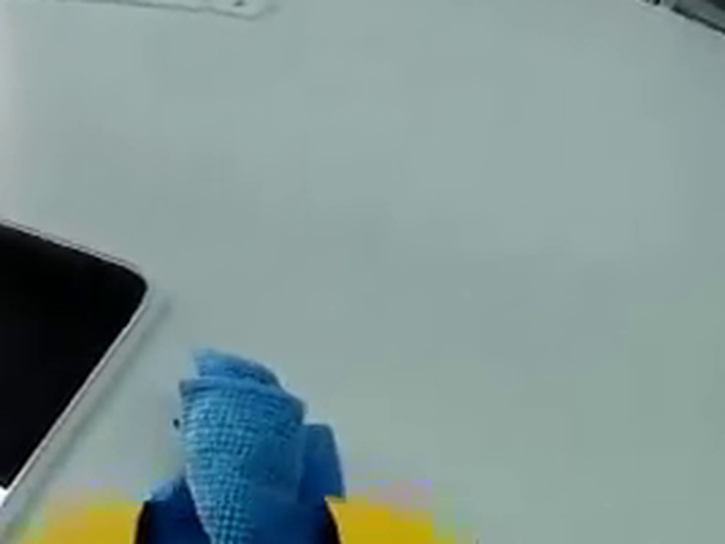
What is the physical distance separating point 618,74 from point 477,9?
169 mm

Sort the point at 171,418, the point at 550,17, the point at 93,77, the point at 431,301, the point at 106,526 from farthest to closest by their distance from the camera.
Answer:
the point at 550,17
the point at 93,77
the point at 431,301
the point at 171,418
the point at 106,526

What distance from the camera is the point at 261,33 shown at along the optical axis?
420mm

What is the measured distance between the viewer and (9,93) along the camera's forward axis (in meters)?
0.31

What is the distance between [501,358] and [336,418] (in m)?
0.07

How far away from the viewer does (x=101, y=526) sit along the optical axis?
8.5cm

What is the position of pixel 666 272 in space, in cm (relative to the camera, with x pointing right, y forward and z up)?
(16.7, 27.7, -0.2)

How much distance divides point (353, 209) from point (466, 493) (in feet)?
0.47

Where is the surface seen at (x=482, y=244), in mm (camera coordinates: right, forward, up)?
(57, 265, 12)

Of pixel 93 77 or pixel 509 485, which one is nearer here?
pixel 509 485

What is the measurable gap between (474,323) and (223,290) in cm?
10.1

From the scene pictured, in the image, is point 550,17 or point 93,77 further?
point 550,17

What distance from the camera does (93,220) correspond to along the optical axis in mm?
232

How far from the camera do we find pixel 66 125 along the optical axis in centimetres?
28.5

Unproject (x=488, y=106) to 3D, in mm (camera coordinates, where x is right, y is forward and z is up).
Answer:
(91, 377, 110)

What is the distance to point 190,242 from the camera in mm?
231

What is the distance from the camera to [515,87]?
0.41 m

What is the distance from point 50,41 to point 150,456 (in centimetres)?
37.3

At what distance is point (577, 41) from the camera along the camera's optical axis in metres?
0.55

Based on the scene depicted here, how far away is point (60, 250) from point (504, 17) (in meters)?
0.53

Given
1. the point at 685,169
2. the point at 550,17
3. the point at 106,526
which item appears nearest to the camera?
the point at 106,526

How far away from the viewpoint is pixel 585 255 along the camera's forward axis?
0.27 metres

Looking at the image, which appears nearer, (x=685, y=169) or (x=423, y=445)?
(x=423, y=445)
